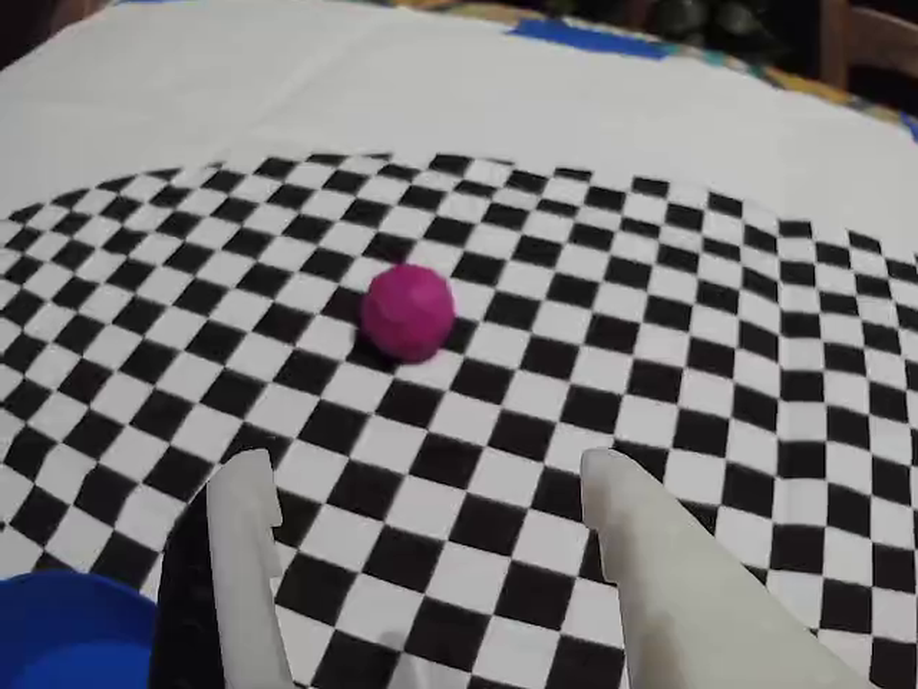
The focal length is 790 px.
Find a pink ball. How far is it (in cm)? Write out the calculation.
Pixel: (409, 310)
Opposite edges: (384, 354), (431, 269)
Size in pixels = √((431 - 384)² + (354 - 269)²) = 97 px
Real size ≈ 3.4 cm
Depth = focal length × real size / size in pixels = 790 × 3.4 / 97 = 27.7 cm
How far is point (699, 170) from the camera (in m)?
0.415
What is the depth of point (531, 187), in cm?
38.6
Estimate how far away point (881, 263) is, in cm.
36.6
